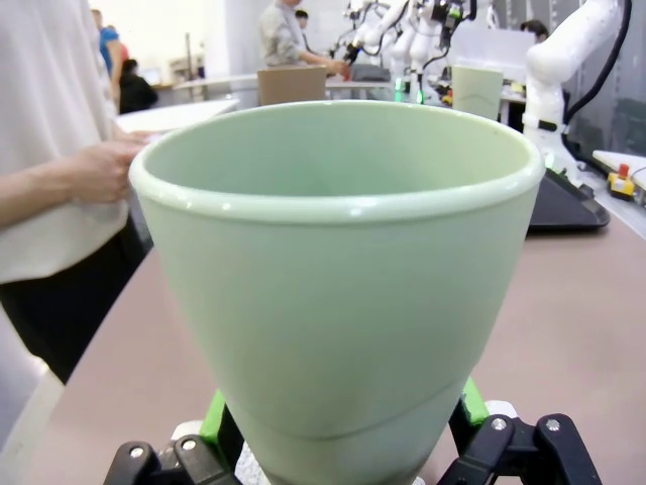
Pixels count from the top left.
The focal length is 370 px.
Which is the more faraway one, the spot at pixel x=174, y=157 or the table at x=581, y=304?
A. the spot at pixel x=174, y=157
B. the table at x=581, y=304
Answer:
B
Compare the spot at pixel x=331, y=453 with the spot at pixel x=138, y=124: which one is closer to the camera?
A. the spot at pixel x=331, y=453
B. the spot at pixel x=138, y=124
Answer:
A
Can you tell how much farther the camera is from the spot at pixel x=342, y=23 than from the spot at pixel x=515, y=335?
A. 407 centimetres
B. 849 centimetres
Answer:
A
What's the length of the vector from the table at x=581, y=304 to the spot at pixel x=331, y=453?
A. 28 centimetres
B. 13 centimetres
C. 3 centimetres
D. 6 centimetres
Answer:
A
Which object has the greater depth, the spot at pixel x=220, y=345 or the spot at pixel x=97, y=157?
A. the spot at pixel x=97, y=157
B. the spot at pixel x=220, y=345
Answer:
A
